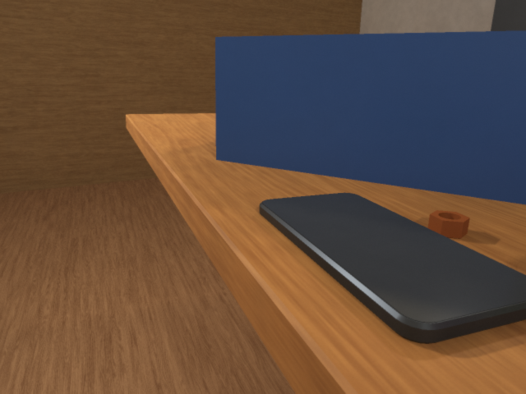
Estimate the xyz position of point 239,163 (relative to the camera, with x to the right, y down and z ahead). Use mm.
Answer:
(-23, -33, 423)

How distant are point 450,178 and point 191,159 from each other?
24.7 cm

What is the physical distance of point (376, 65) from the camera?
338mm

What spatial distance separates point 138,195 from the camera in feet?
9.79

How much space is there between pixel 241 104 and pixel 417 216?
0.674 feet

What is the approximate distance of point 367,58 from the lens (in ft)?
1.11

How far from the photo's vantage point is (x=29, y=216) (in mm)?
2521

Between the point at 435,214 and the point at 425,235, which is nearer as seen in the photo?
the point at 425,235

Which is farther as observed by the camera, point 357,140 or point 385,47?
point 357,140

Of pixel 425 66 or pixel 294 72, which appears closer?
pixel 425 66

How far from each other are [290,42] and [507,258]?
0.25m

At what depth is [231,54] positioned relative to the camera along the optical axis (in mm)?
400

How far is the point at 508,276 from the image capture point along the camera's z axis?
0.18 meters

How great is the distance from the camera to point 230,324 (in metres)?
1.49

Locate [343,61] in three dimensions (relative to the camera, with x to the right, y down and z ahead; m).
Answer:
(0.067, -0.112, 0.350)

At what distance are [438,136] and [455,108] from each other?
2.4 cm

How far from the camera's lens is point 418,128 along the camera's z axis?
0.33 m
